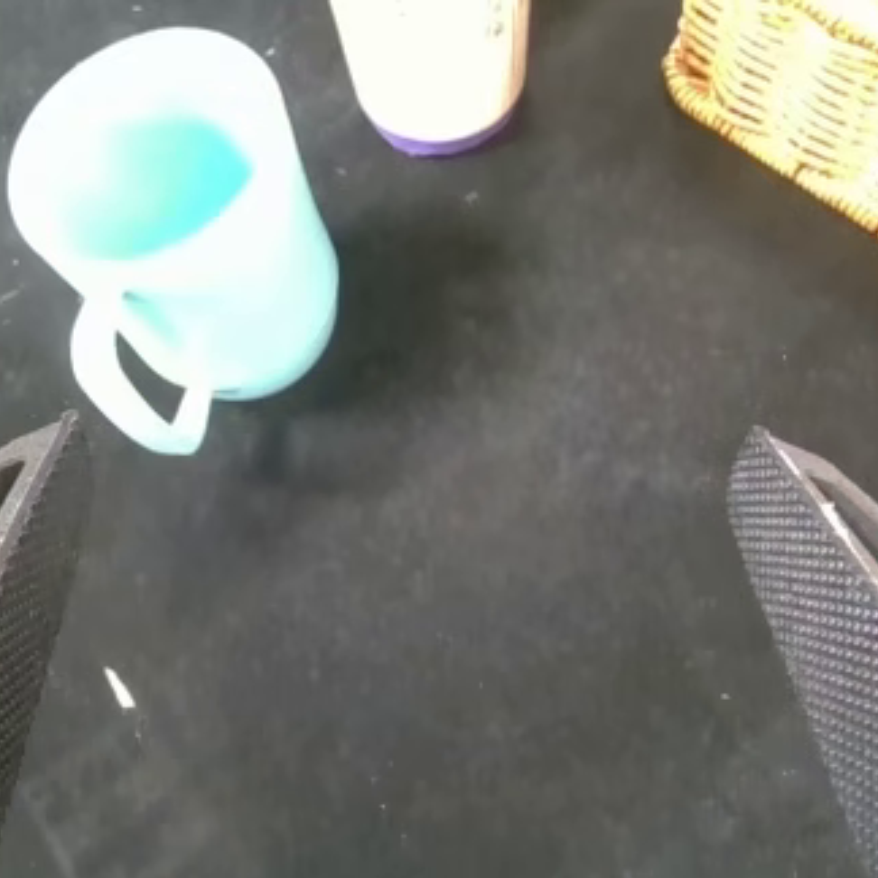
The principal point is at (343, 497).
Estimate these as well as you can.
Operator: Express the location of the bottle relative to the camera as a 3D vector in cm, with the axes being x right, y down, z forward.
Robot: (2.9, -14.5, 28.3)
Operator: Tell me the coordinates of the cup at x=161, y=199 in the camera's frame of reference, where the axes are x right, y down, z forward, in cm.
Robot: (-5.4, -8.9, 26.2)
